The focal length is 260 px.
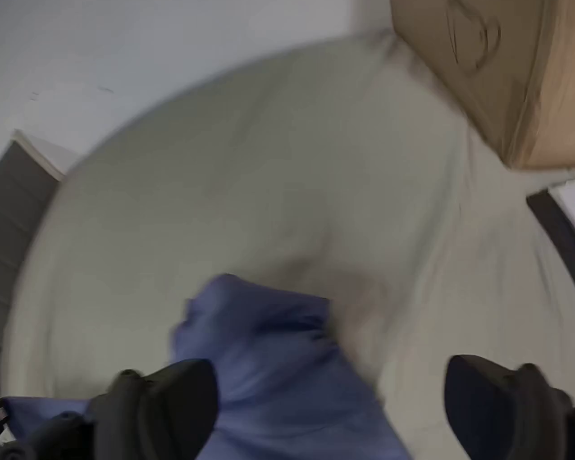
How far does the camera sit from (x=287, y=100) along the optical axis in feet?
1.34

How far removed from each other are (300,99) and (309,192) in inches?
8.54

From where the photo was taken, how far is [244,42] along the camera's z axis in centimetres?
60.6

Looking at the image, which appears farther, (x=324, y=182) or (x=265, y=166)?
(x=265, y=166)

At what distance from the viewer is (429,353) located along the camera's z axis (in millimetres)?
150

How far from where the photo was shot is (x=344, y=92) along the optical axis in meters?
0.37

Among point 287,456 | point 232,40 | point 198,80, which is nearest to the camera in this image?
point 287,456

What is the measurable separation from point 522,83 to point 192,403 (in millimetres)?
329

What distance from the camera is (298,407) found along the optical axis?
5.92 inches

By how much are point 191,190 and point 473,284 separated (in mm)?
352

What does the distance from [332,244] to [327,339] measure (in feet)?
0.28

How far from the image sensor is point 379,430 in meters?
0.13

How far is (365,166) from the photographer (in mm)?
266

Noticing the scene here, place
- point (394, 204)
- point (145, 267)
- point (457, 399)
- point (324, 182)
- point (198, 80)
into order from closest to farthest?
point (457, 399) < point (394, 204) < point (324, 182) < point (145, 267) < point (198, 80)

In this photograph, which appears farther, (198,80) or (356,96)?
(198,80)

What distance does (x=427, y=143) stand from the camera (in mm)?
258

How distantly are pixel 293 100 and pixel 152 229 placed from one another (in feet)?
0.98

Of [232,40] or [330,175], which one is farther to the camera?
[232,40]

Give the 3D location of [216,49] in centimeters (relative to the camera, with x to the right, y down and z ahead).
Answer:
(-22.4, -52.3, 62.0)

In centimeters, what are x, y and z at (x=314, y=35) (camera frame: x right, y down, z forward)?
(5.4, -54.3, 58.3)

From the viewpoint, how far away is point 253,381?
0.16 meters

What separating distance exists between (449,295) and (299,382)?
132mm

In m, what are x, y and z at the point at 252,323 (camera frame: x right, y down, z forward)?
(-0.027, 0.068, 0.179)
